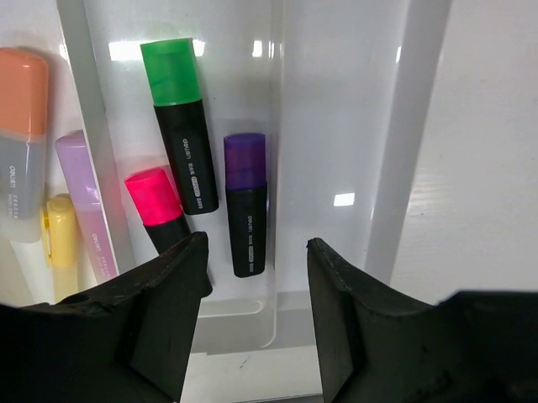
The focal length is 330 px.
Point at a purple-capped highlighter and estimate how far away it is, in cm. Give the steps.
Position in the image: (245, 201)
Edge pixels: (227, 206), (266, 204)
Span in pixels = √((266 − 227)² + (206 − 204)²) = 39 px
Physical span ≈ 2.6 cm
Distance = focal length × physical span ÷ span in pixels = 330 × 2.6 ÷ 39 = 22.0 cm
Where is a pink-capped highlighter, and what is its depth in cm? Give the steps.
Position in the image: (155, 201)
Edge pixels: (141, 217), (178, 198)
Span in pixels = √((178 − 141)² + (217 − 198)²) = 42 px
Physical span ≈ 2.6 cm
Distance = focal length × physical span ÷ span in pixels = 330 × 2.6 ÷ 42 = 20.4 cm
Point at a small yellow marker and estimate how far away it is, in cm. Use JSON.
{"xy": [59, 235], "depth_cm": 20.3}
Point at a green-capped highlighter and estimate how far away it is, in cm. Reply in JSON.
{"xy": [178, 126], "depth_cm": 18.7}
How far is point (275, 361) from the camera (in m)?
0.317
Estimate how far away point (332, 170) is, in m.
0.232
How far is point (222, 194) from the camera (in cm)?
22.7
